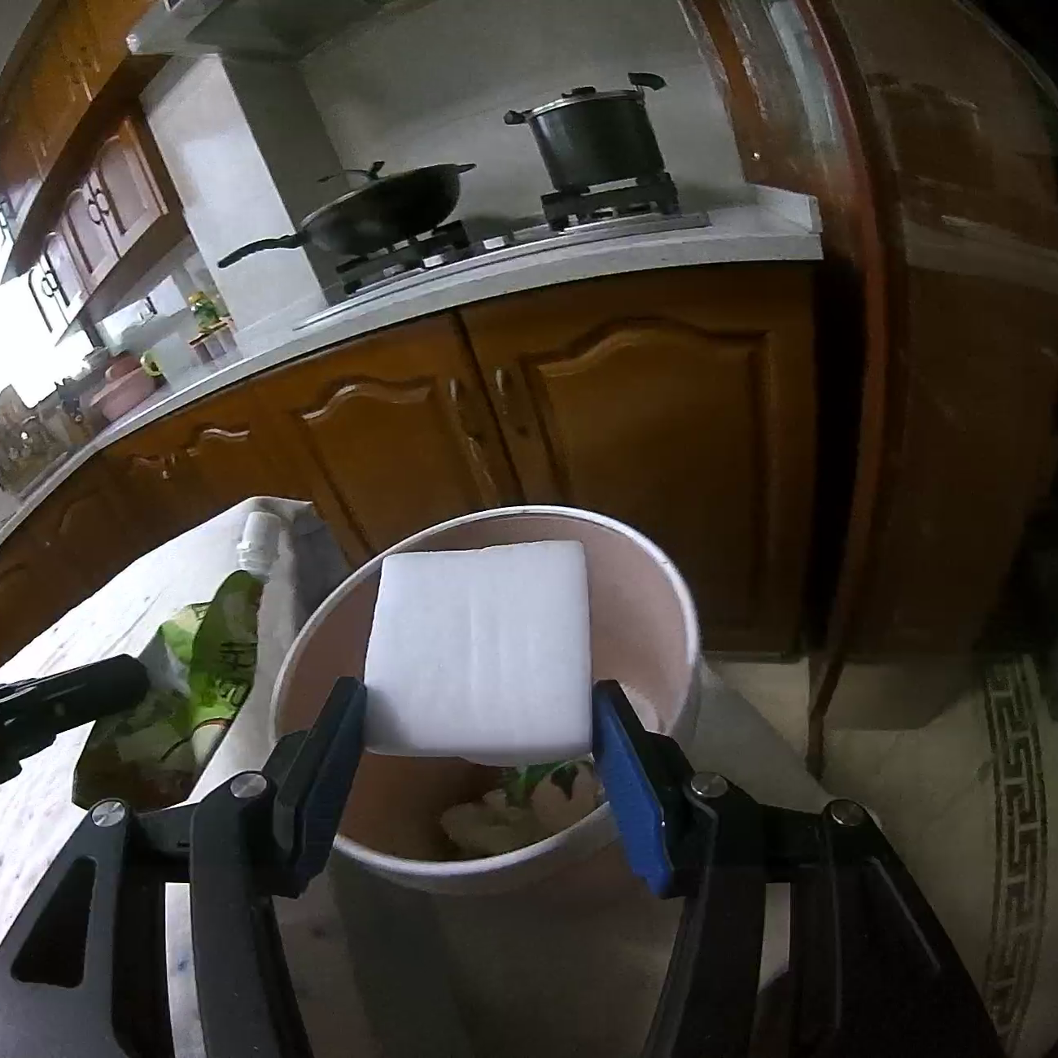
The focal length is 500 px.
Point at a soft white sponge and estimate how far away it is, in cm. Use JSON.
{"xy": [480, 651], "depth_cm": 12.0}
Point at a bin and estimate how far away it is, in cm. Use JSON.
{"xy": [688, 642], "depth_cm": 18.2}
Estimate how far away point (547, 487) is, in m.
0.766
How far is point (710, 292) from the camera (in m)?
0.469
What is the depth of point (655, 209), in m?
0.585
